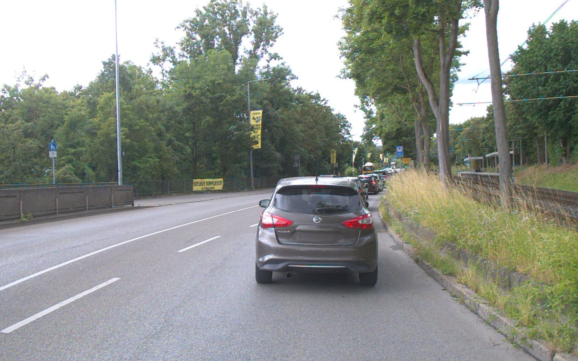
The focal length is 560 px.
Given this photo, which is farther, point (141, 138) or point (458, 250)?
point (141, 138)

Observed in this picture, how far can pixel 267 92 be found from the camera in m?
62.1

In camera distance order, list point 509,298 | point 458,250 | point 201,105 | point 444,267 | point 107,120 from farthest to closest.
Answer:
point 201,105
point 107,120
point 458,250
point 444,267
point 509,298

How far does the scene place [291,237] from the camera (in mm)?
7656

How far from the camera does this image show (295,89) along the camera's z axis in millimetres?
73526

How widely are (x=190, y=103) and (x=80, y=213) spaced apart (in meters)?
32.7

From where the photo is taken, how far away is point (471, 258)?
340 inches

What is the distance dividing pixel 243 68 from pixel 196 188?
748 inches

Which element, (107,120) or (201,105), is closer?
(107,120)

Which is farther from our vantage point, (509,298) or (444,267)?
(444,267)

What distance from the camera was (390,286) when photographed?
26.6ft

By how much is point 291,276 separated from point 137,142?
34.1m

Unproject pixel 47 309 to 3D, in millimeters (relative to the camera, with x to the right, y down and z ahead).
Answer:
(-2773, 1414, 6367)

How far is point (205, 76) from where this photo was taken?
59.1m

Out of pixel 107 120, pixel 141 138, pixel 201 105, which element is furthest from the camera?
pixel 201 105

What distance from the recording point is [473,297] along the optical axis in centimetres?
698

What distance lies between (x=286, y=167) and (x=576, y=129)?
36.6 metres

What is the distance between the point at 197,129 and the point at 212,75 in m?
9.04

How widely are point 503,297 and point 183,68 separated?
183 feet

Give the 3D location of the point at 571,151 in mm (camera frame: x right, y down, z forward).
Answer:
(24904, -2401, 49915)

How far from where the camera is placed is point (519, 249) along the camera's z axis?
274 inches

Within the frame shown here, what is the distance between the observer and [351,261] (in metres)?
7.49

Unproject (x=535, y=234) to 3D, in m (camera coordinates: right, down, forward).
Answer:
(3.30, 0.69, 7.59)
